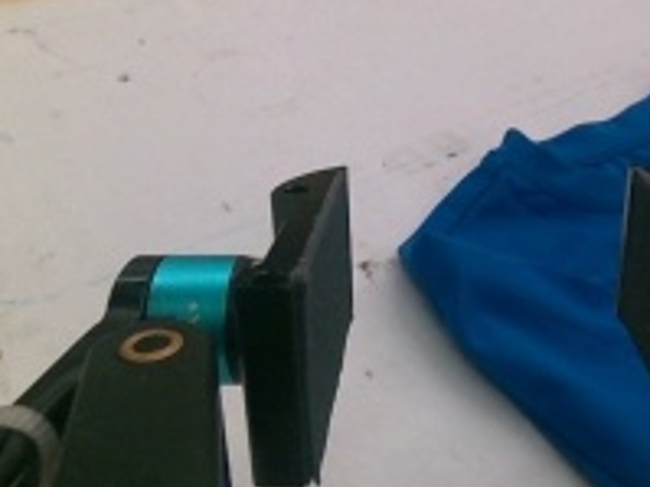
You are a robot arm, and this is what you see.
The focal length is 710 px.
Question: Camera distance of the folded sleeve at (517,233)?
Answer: 10.0 inches

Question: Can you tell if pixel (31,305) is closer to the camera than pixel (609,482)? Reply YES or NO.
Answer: NO

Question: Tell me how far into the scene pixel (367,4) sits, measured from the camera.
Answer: 15.3 inches

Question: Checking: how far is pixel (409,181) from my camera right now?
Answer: 10.9 inches

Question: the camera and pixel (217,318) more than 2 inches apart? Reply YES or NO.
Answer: YES

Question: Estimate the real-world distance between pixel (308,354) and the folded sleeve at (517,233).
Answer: 7.4 inches

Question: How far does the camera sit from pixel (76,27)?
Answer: 14.1 inches

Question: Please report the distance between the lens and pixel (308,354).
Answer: 3.3 inches

